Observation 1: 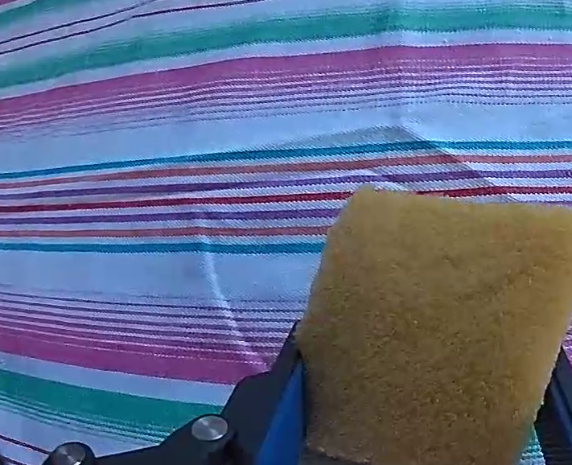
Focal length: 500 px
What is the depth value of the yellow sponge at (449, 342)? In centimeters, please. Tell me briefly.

Looks like 8.9 centimeters.

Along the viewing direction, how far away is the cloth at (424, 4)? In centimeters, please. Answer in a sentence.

The camera is 15.8 centimeters from the cloth at (424, 4).

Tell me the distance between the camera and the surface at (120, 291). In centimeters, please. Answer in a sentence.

It's about 15.6 centimeters away.

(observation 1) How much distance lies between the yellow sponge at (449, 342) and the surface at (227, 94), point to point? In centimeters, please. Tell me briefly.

About 11.7 centimeters apart.

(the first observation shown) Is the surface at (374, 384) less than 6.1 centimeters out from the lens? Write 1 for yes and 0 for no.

0

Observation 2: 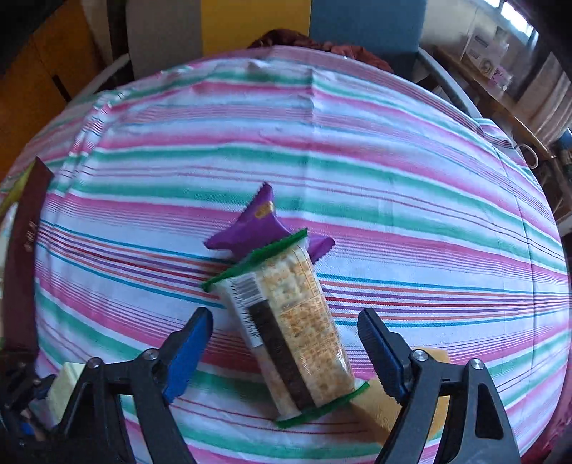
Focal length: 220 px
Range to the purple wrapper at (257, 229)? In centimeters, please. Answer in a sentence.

The camera is 12.5 centimeters from the purple wrapper at (257, 229).

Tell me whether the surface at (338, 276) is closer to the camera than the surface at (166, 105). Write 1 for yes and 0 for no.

1

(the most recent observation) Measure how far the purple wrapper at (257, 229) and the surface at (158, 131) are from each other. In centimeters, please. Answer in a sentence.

That's roughly 18.6 centimeters.

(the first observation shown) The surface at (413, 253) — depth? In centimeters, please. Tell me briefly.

Estimated at 9.7 centimeters.

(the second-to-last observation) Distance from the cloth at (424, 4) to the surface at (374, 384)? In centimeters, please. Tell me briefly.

roughly 13.1 centimeters

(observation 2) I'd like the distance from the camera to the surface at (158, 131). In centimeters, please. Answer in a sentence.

The camera is 19.1 centimeters from the surface at (158, 131).

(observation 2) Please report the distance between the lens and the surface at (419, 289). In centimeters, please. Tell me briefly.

14.3 centimeters from the camera.

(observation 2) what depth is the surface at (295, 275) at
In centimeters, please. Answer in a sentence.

The camera is 10.5 centimeters from the surface at (295, 275).

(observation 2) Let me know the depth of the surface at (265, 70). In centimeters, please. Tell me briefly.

Approximately 20.7 centimeters.

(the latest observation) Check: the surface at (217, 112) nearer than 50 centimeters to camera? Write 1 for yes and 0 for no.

1

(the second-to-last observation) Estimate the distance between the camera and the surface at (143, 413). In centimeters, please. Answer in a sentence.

Its depth is about 14.1 centimeters.

